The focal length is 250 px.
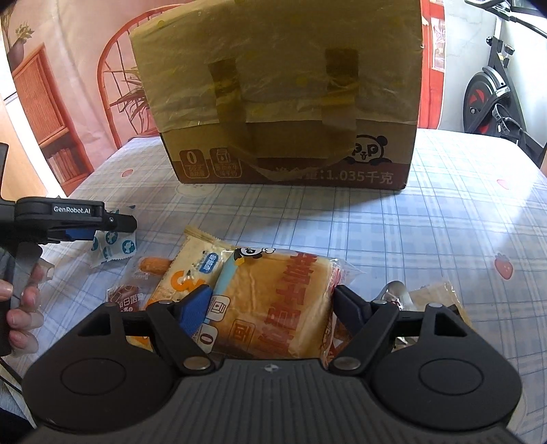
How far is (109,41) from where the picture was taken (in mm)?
391

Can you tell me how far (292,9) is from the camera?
0.499ft

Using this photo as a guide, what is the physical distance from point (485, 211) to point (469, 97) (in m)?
1.34

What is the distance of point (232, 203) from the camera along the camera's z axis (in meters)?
0.29

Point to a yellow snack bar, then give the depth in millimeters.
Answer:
[191,270], 179 millimeters

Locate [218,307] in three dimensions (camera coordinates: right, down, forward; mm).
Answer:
(-27, 42, 126)

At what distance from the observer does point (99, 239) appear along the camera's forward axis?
9.47 inches

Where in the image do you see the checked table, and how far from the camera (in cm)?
(444, 222), 21.3 cm

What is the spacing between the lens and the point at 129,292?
0.689 ft

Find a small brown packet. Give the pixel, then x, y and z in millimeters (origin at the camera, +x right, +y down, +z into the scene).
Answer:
(125,299), at (-136, 68, 204)

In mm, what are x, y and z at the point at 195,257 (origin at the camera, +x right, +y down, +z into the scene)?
(-56, 23, 185)

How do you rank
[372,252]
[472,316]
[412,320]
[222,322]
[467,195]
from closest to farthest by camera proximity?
[412,320] → [222,322] → [472,316] → [372,252] → [467,195]

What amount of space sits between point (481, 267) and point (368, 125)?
16.9cm

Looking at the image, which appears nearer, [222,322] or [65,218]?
[222,322]

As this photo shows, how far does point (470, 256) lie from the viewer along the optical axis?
0.18 metres

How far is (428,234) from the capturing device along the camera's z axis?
0.683ft

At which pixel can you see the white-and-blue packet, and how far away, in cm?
[115, 246], 24.2 cm

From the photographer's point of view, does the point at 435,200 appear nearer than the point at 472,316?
No

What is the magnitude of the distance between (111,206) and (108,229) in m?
0.15

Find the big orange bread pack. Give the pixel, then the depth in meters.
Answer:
(274, 301), 0.122 meters

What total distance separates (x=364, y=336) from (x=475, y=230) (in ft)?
0.73

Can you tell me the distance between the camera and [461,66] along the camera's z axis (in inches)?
37.43

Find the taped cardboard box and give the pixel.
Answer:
(284, 96)
